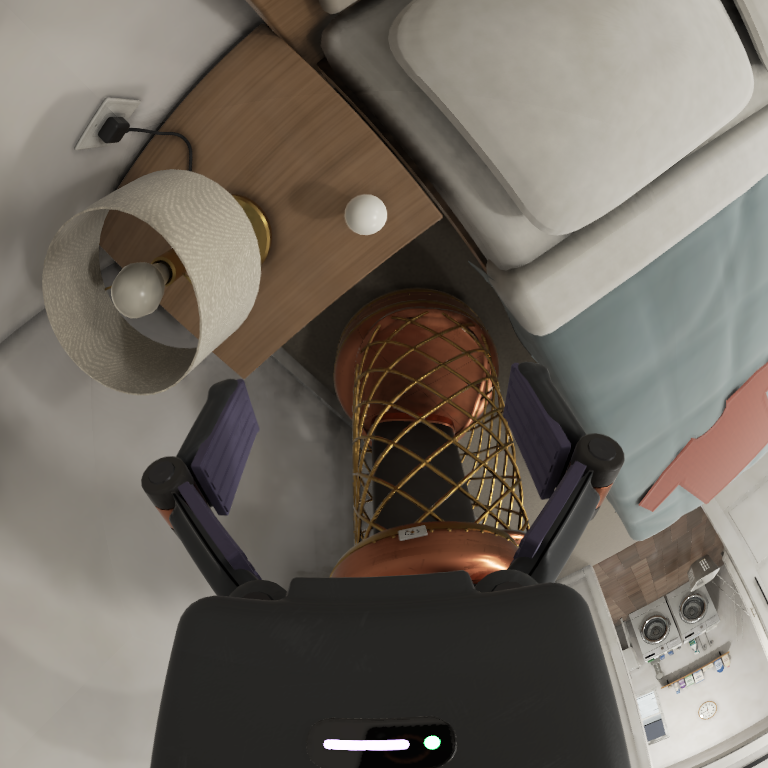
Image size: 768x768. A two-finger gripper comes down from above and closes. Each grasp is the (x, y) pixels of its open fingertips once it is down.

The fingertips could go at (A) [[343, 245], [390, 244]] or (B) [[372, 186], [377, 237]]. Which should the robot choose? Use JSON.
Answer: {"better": "B", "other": "misses"}

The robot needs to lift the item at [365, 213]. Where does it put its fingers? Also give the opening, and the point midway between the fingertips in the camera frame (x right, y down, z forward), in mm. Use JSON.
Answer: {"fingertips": [[337, 211], [393, 215]], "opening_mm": 78, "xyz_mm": [-26, -239, 484]}

